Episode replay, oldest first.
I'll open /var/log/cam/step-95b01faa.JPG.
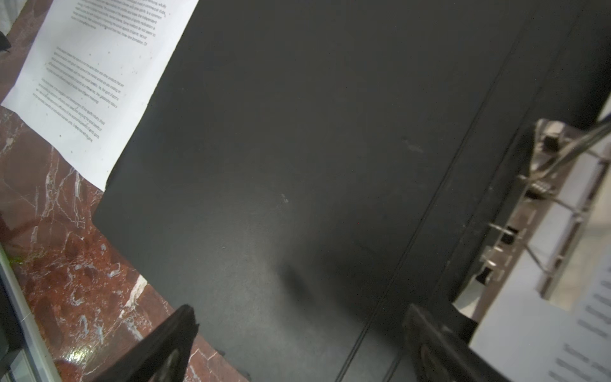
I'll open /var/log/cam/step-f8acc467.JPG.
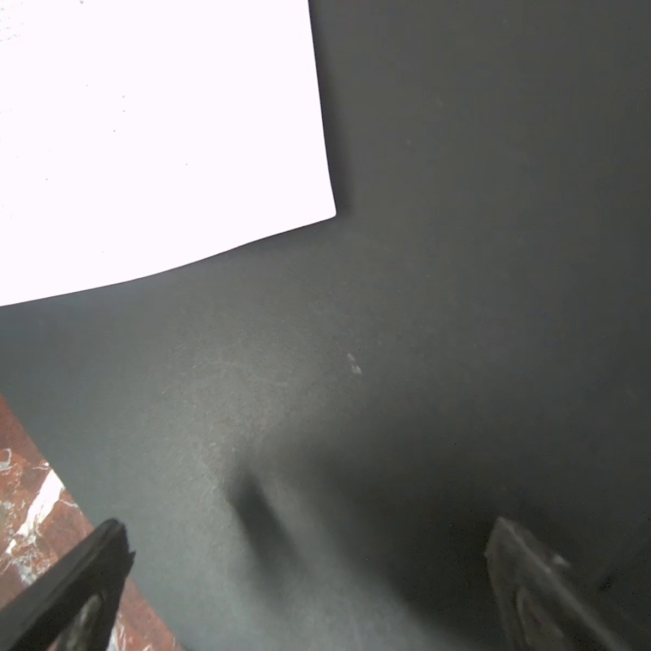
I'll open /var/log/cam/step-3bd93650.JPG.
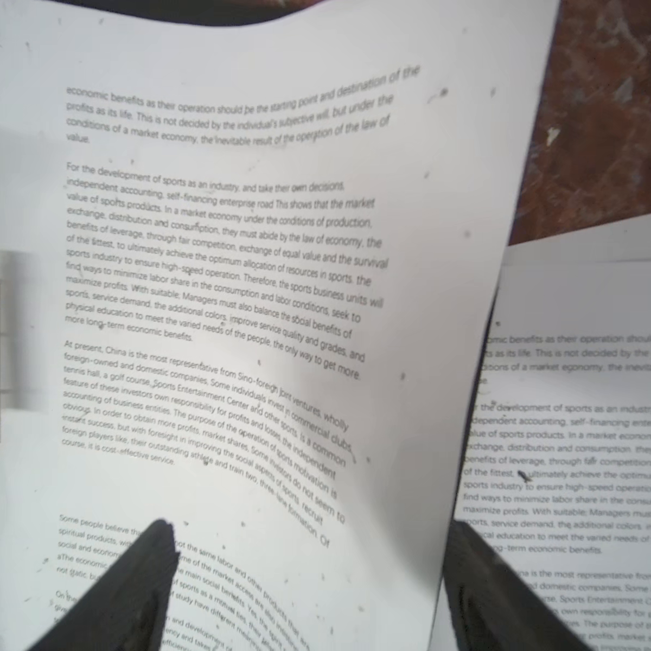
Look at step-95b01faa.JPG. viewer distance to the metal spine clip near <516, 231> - 104 millimetres
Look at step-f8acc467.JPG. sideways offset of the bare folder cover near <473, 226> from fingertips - 49 millimetres right
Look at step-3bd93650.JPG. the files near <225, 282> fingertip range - 99 millimetres
